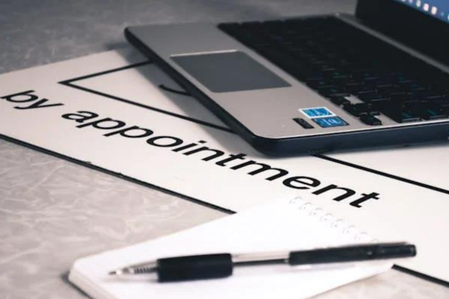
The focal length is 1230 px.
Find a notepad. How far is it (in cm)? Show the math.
Position in the image: (235, 240)
Edges: (69, 276), (372, 240)
Apparent size = √((372 - 69)² + (276 - 240)²) = 305 px
Actual size ≈ 13.7 cm
Distance from the camera = focal length · actual size / apparent size = 1230 · 13.7 / 305 = 55.2 cm
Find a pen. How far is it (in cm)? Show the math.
Position in the image: (237, 260)
Edges: (109, 274), (414, 249)
Apparent size = √((414 - 109)² + (274 - 249)²) = 306 px
Actual size ≈ 13.6 cm
Distance from the camera = focal length · actual size / apparent size = 1230 · 13.6 / 306 = 54.7 cm
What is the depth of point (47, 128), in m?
0.700
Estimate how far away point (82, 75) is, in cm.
80.1
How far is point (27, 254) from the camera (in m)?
0.563
